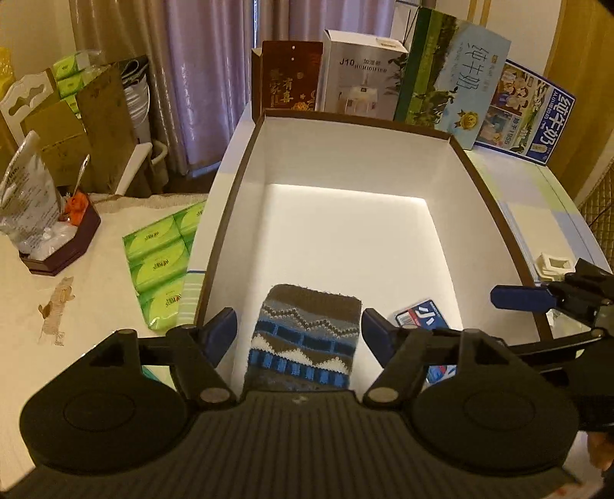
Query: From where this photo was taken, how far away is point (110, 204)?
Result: 29.5 inches
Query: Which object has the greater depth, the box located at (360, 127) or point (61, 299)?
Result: Point (61, 299)
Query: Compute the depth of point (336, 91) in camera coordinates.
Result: 17.3 inches
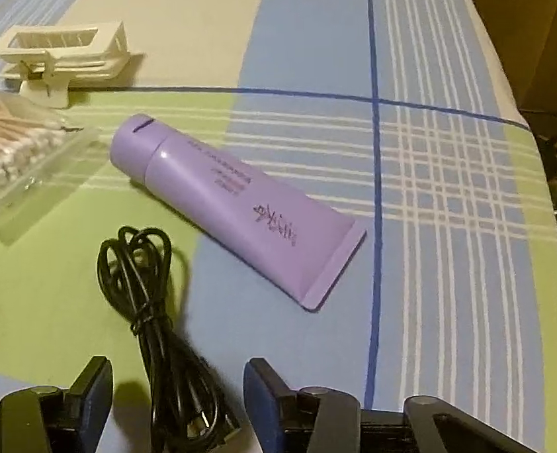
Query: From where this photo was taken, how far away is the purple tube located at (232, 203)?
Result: 7.7 inches
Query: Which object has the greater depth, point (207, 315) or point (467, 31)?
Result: Point (467, 31)
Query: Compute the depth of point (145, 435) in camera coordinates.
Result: 6.2 inches
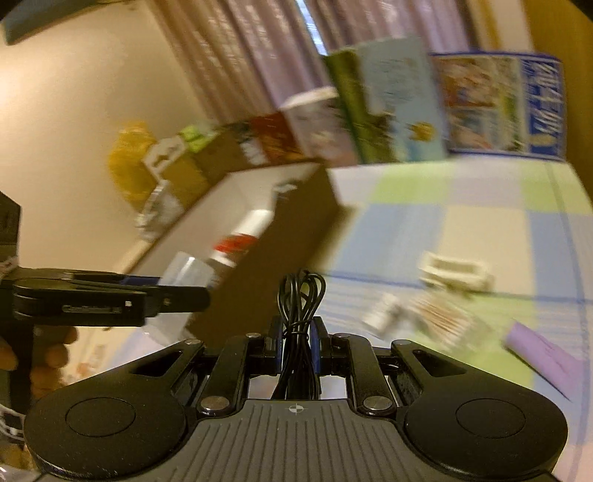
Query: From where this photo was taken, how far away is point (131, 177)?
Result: 54.4 inches
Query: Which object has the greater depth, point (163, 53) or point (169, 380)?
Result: Point (163, 53)
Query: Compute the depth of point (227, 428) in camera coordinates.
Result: 1.9 inches
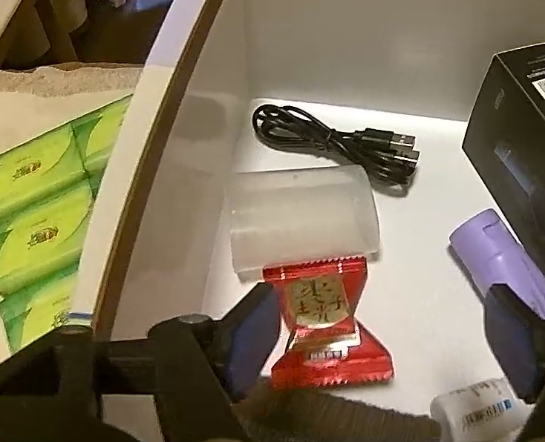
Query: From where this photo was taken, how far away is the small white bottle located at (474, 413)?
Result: 8.5 inches
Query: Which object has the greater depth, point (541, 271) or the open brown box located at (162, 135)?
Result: Point (541, 271)
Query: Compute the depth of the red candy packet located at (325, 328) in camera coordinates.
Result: 9.3 inches
